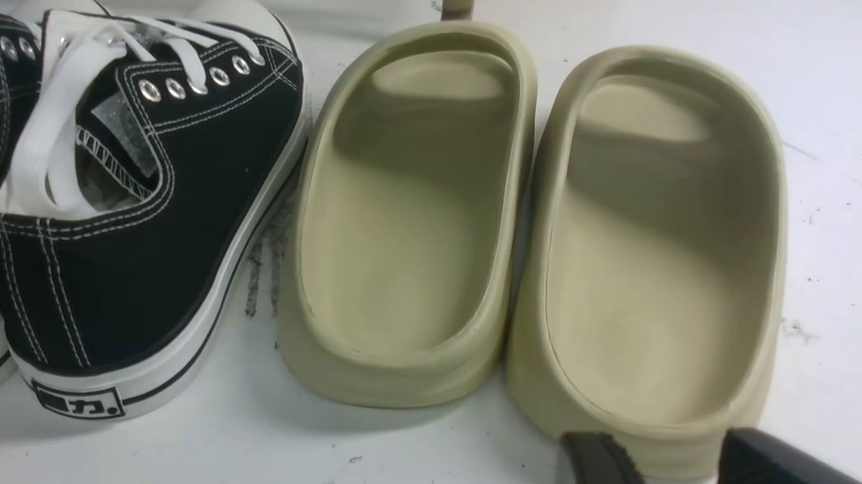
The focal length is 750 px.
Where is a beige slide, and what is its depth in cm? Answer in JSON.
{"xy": [656, 247], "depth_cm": 35.5}
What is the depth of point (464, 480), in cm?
31.3
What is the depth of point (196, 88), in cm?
32.5
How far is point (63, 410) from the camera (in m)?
0.327
